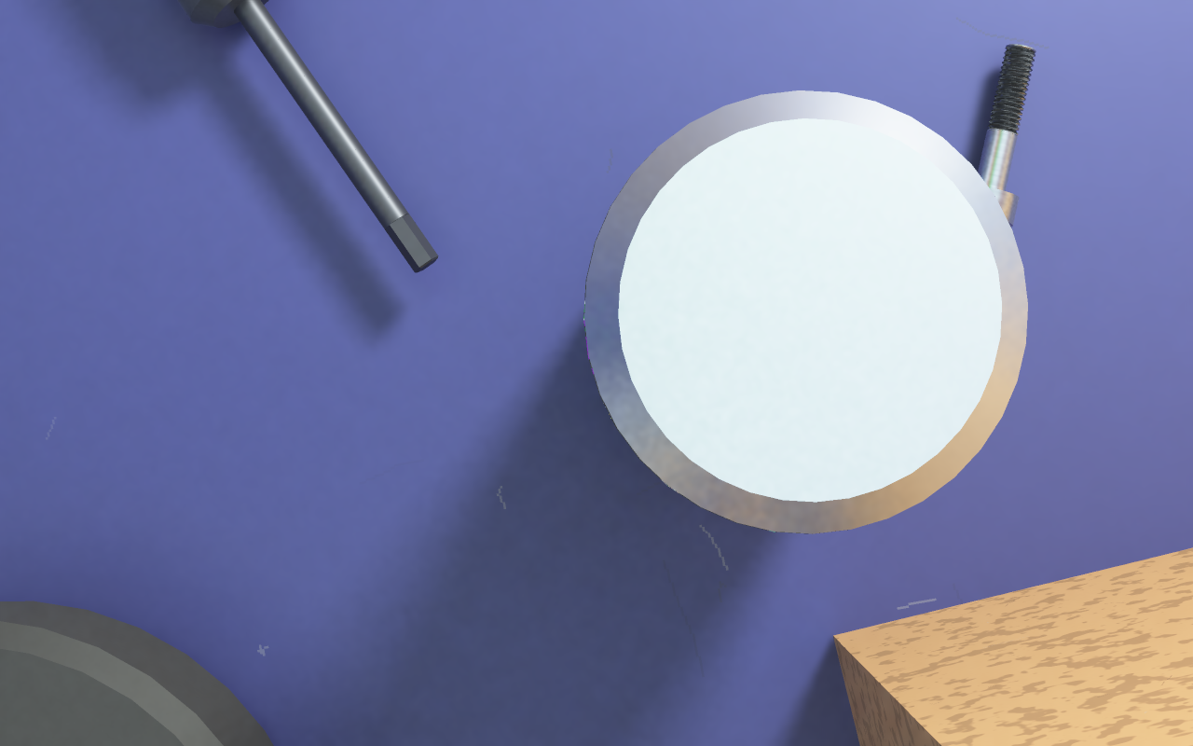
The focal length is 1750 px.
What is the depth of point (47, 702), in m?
0.304
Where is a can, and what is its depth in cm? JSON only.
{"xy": [805, 311], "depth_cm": 20.5}
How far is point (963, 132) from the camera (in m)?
0.340
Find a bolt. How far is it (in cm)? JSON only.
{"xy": [1006, 125], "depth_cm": 33.2}
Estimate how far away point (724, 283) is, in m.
0.205
